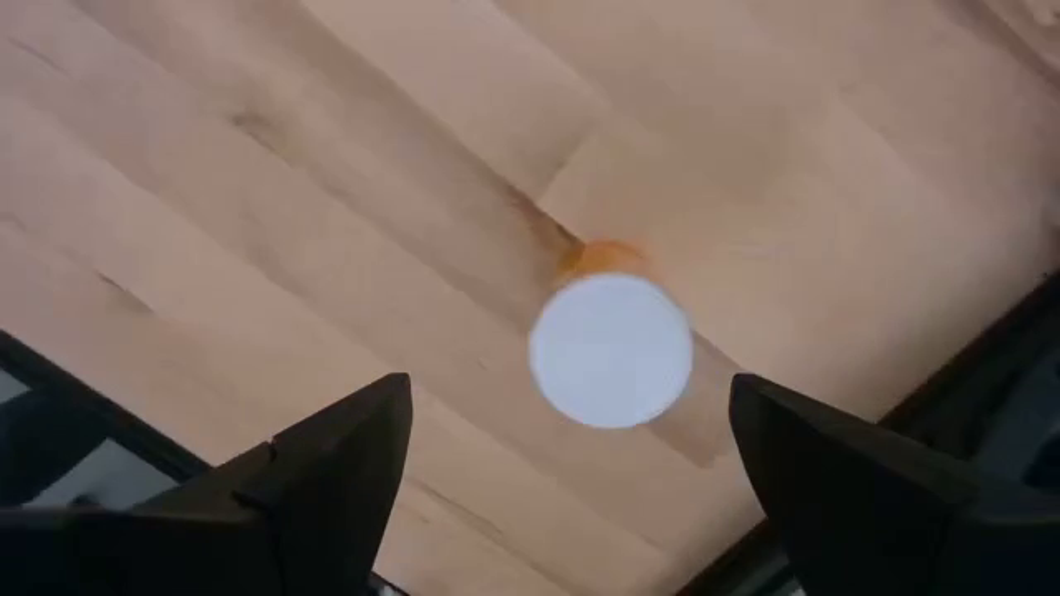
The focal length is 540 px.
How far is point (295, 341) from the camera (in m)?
0.231
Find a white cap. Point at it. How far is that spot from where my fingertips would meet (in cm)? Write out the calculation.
Where the fingertips would meet: at (578, 392), depth: about 10.9 cm
White cap: at (613, 333), depth: about 14.6 cm
Ahead = object depth - fingertip depth = 14.6 - 10.9 = 3.7 cm
Right of the fingertips: about 1.3 cm
Down from the fingertips: about -1.0 cm
Straight-line distance = sqrt(ahead^2 + right^2 + down^2) = sqrt(3.7^2 + 1.3^2 + (-1.0)^2) = 4.0 cm
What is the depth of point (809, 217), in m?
0.195
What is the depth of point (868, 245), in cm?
19.5
